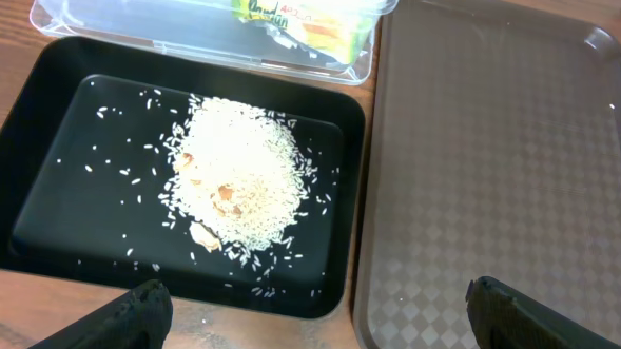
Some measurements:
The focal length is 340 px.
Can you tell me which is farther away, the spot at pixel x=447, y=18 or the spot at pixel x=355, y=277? spot at pixel x=447, y=18
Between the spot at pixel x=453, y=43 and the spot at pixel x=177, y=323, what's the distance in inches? 15
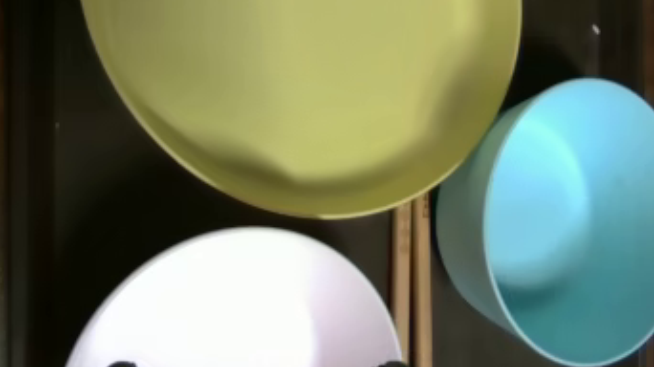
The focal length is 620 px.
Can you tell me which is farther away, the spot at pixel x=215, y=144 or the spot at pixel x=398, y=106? spot at pixel x=398, y=106
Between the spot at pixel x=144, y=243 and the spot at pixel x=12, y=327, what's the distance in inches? 2
